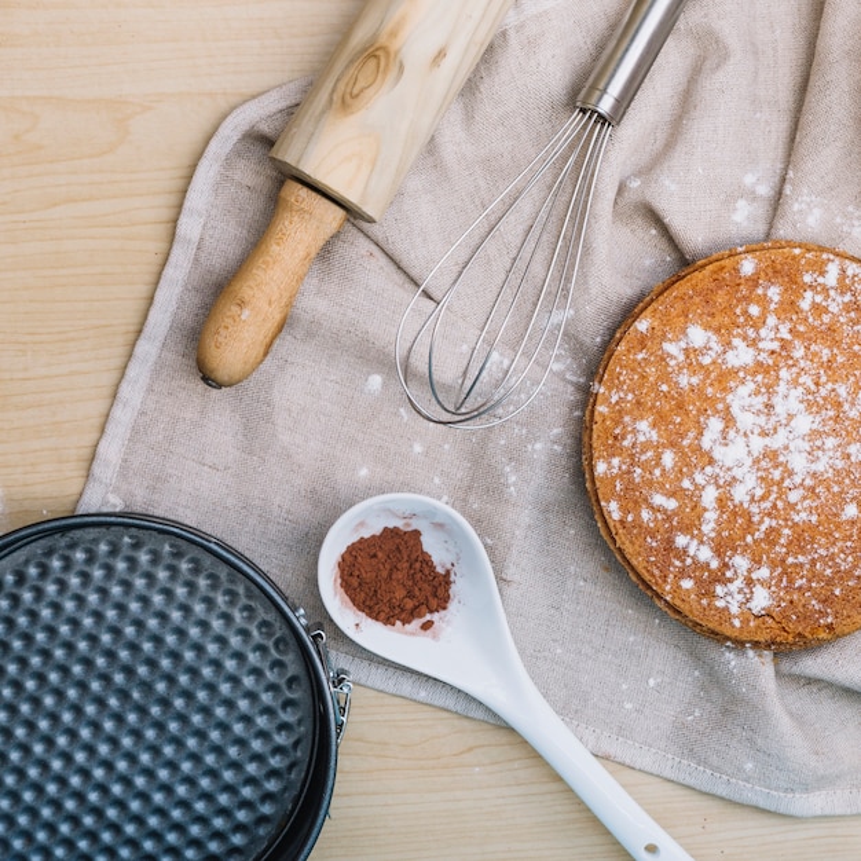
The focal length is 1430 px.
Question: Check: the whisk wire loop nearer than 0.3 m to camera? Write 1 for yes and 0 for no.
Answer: 0

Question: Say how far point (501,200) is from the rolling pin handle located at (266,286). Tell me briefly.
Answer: Approximately 0.124 m.

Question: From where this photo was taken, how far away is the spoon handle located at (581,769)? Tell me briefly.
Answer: Maybe 0.637 m.

